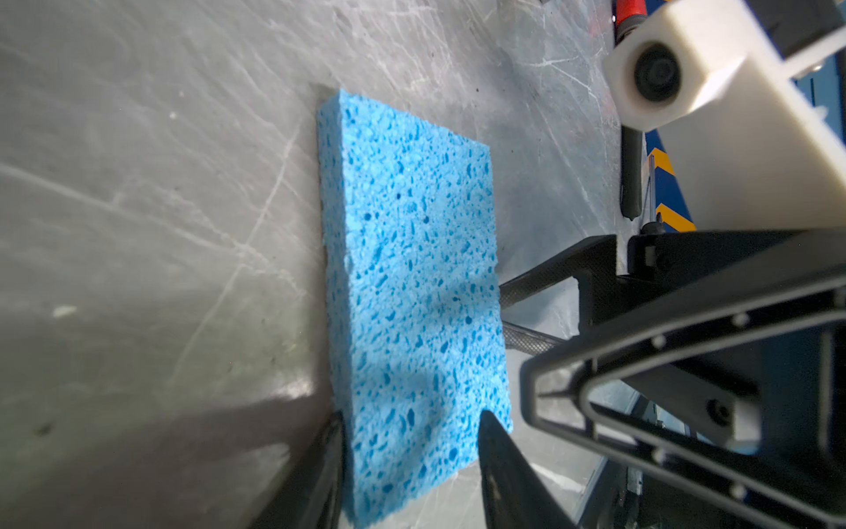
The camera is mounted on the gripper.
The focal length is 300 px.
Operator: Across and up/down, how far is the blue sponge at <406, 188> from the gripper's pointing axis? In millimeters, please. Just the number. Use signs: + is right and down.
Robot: [-2, -64]
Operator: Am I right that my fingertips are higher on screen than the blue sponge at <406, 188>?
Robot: no
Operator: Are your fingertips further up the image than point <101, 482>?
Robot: yes
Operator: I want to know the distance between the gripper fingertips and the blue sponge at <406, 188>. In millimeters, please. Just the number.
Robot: 73
